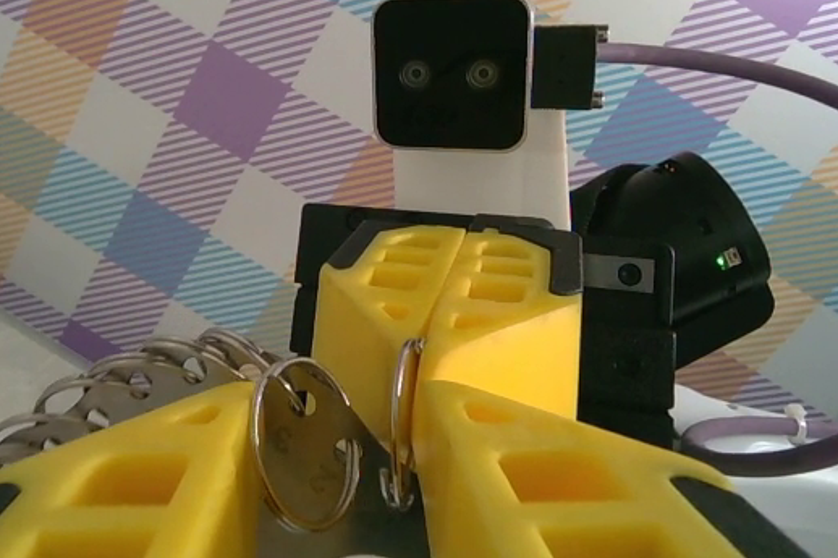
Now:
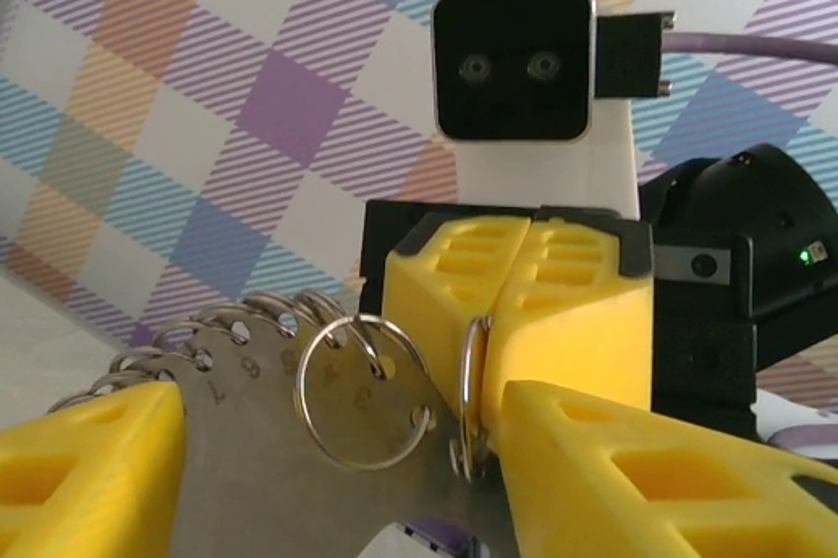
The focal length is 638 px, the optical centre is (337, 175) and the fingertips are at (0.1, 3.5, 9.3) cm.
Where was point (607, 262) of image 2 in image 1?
[538, 278]
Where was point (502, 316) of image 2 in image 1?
[434, 336]
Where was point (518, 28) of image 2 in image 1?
[458, 35]
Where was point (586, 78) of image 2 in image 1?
[523, 88]
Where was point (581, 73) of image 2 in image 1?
[518, 83]
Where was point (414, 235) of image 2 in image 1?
[350, 245]
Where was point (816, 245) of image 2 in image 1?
[731, 250]
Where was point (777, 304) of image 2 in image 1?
[695, 307]
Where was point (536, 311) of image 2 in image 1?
[468, 331]
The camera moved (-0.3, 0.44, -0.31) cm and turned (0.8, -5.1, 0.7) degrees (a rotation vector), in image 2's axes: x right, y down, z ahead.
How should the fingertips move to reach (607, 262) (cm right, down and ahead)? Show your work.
In image 1: (538, 278)
Lens distortion: small
Corrected for the turn = (538, 278) rotated by (-0.8, 5.1, -0.7) degrees = (604, 288)
Disparity in y = 288 − 262 = 26 px
Pixels from centre = 288 − 175 = 113 px
Depth = (focal length × move down − pixels from centre × move ahead) / disparity = (638 × 0.44 − 113 × (-0.31)) / 26 = (280.72 − (-35.03)) / 26 = 315.75 / 26 = 12.1 cm
Right of the camera = (x − centre x) × depth / focal length = (607 − 337) × 12.1 / 638 = 5.1 cm
Down from the camera = (y − centre y) × depth / focal length = (262 − 175) × 12.1 / 638 = 1.7 cm
From the fingertips = (right, down, depth) − fingertips = (5.1, 1.7, 12.1) − (0.1, 3.5, 9.3) = (5.0, -1.8, 2.8) cm
Would the fingertips close on that exact spot? no
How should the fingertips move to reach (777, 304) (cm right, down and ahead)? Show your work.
In image 1: (695, 307)
Lens distortion: small
Corrected for the turn = (695, 307) rotated by (-0.8, 5.1, -0.7) degrees = (777, 319)
Disparity in y = 319 − 304 = 15 px
Pixels from centre = 319 − 175 = 144 px
Depth = (focal length × move down − pixels from centre × move ahead) / disparity = (638 × 0.44 − 144 × (-0.31)) / 15 = (280.72 − (-44.64)) / 15 = 325.36 / 15 = 21.7 cm
Right of the camera ≈ 15.2 cm
Down from the camera ≈ 4.5 cm
From the fingertips = (right, down, depth) − fingertips = (15.2, 4.5, 21.7) − (0.1, 3.5, 9.3) = (15.1, 1.0, 12.4) cm
Would the fingertips close on that exact spot? no
